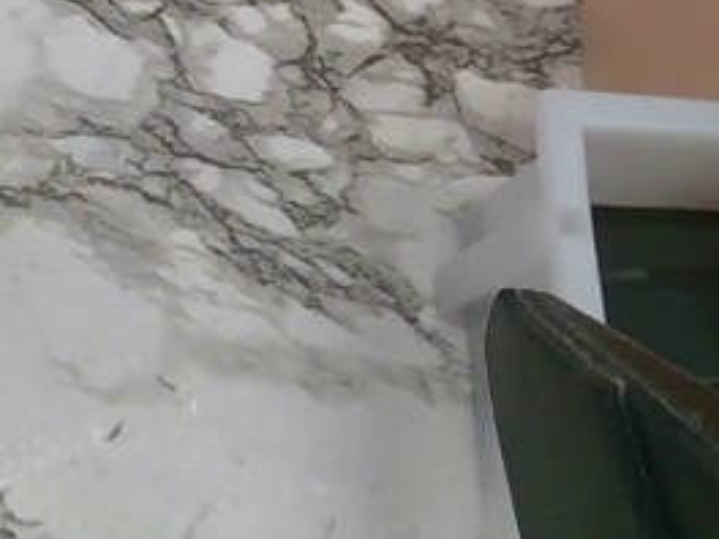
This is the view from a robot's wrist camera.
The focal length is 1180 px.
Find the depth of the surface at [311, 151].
364mm

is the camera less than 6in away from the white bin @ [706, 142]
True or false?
False

